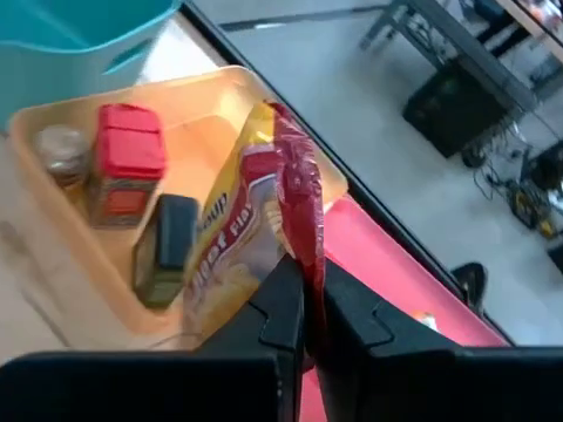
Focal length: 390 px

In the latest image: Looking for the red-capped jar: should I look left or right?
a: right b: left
b
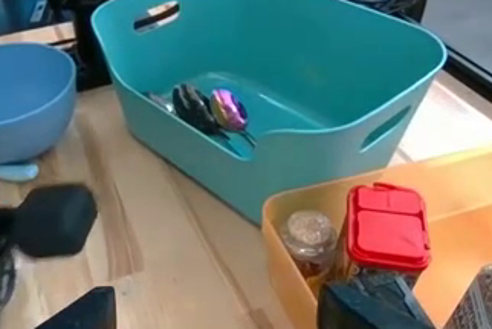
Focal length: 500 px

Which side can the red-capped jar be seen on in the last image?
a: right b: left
a
